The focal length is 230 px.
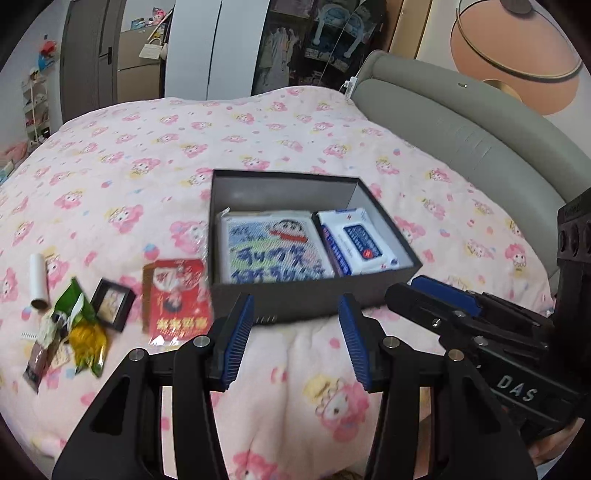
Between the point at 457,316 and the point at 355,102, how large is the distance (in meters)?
1.453

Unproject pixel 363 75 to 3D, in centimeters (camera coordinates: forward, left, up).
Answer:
(114.2, -45.6, 108.1)

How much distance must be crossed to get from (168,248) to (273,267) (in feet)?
0.600

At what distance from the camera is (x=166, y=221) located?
0.382 metres

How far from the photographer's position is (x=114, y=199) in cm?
39.2

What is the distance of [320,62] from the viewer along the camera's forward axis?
158.4 cm

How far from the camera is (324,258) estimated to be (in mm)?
367

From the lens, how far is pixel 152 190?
0.438 m

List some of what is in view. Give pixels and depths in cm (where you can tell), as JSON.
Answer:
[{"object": "grey padded headboard", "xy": [480, 140]}, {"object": "pink patterned blanket", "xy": [148, 155], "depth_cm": 53.4}, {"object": "white tube", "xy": [39, 281]}, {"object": "dark open box", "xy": [303, 299], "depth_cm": 27.3}, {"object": "brown wrapper", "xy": [37, 364]}, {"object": "cartoon-print packet", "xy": [272, 247], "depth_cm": 35.8}]

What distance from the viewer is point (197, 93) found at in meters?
1.515

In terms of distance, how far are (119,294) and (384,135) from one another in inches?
35.82

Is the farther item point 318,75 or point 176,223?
point 318,75

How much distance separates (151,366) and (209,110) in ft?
3.362

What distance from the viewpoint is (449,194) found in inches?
22.30

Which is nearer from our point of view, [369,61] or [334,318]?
[334,318]

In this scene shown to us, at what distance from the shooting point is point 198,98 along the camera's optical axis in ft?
5.099

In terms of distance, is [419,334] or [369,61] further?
[369,61]

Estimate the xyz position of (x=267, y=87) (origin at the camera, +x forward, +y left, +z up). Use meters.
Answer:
(1.681, 0.230, 1.366)
